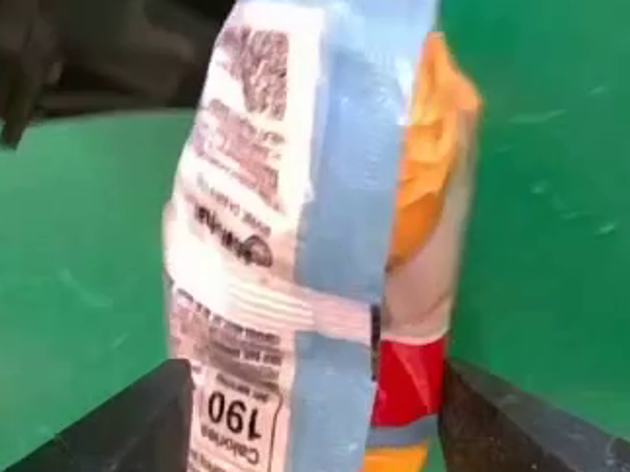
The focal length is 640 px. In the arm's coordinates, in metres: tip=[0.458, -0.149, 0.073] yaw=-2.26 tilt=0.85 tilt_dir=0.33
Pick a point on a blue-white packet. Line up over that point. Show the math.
Blue-white packet: at (272, 272)
Spot straight below the gripper: (327, 396)
Error right in the picture ≈ 0.003 m
Error up in the picture ≈ 0.020 m
Picture right, in the arm's axes = (cos(yaw), sin(yaw)) = (cos(-2.26), sin(-2.26)) = (-0.636, -0.772)
Picture up, in the arm's axes = (-sin(yaw), cos(yaw)) = (0.772, -0.636)
Move = error right * picture right + error up * picture up = 0.003 * (-0.636, -0.772) + 0.020 * (0.772, -0.636) = (0.014, -0.015) m
Goal = tip + move = (0.458, -0.149) + (0.014, -0.015) = (0.472, -0.164) m
Distance to move = sqrt(0.014^2 + (-0.015)^2) = 0.021 m
Lined up to begin with (within 0.02 m)? 0.021 >= 0.02, so no
